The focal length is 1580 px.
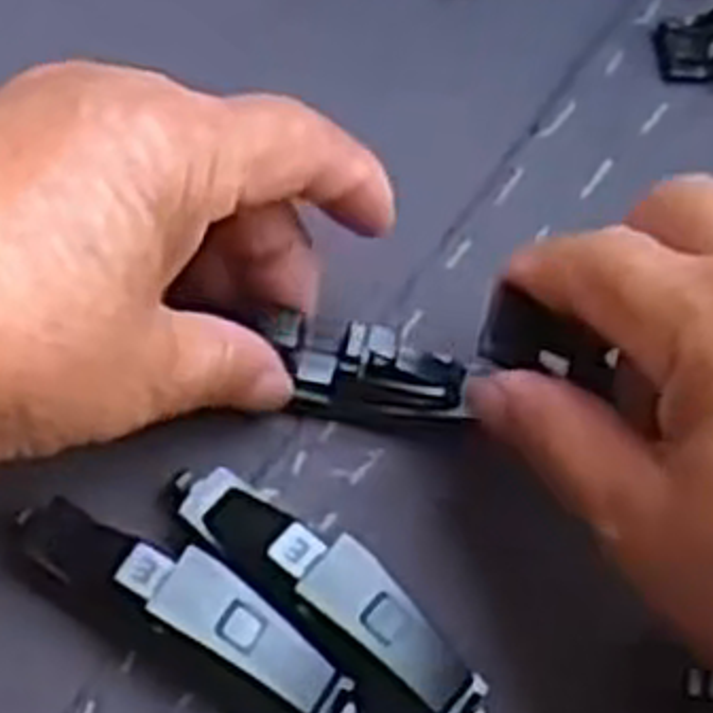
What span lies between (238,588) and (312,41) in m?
0.164

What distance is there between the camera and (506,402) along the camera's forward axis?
332 mm

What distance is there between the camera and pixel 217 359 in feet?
1.086

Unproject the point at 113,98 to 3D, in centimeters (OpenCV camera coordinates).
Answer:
(-4.6, -4.9, 30.0)

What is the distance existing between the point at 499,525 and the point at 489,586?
0.050 ft

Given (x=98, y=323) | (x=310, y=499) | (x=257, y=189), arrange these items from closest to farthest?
(x=98, y=323)
(x=257, y=189)
(x=310, y=499)

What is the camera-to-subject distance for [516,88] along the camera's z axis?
41.7cm

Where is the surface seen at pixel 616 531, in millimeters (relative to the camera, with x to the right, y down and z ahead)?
(50, 34, 308)

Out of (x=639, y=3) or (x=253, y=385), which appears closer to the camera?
(x=253, y=385)

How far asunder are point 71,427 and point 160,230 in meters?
0.041

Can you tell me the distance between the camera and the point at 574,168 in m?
0.406

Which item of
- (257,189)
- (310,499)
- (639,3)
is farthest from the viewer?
(639,3)

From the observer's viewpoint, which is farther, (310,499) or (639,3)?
(639,3)

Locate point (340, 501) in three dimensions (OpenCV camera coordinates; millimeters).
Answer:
(-4, 33, 356)

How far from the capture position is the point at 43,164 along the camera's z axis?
0.290 meters

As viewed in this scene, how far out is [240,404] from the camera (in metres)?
0.344

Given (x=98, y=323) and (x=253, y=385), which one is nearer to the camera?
(x=98, y=323)

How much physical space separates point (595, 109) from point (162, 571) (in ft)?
0.576

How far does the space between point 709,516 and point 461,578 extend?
79mm

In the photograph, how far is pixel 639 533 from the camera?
0.303 meters

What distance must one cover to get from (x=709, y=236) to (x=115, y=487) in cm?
13.5

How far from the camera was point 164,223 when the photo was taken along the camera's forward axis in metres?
0.298

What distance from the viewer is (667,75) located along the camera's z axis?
42.3 cm
